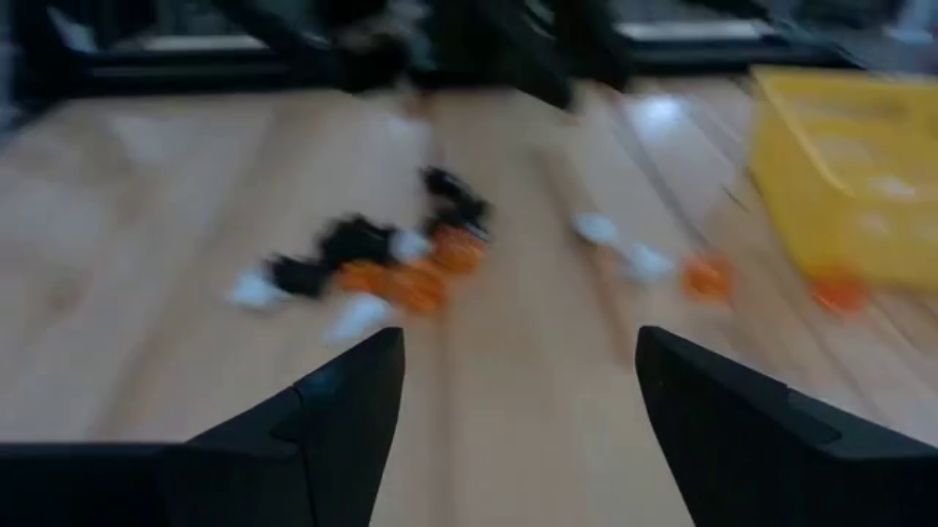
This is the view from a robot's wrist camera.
wrist view, fingers at the yellow bin located at (844,148), up or down?
Up
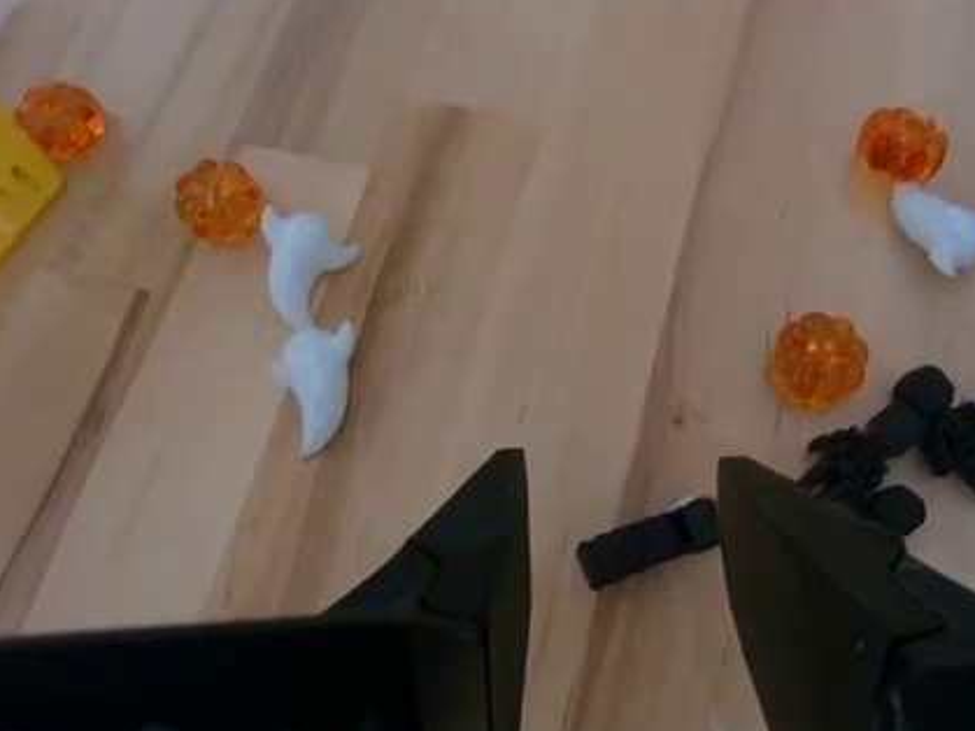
wrist view, fingers at the small white ghost located at (948,229), up or down?
Up
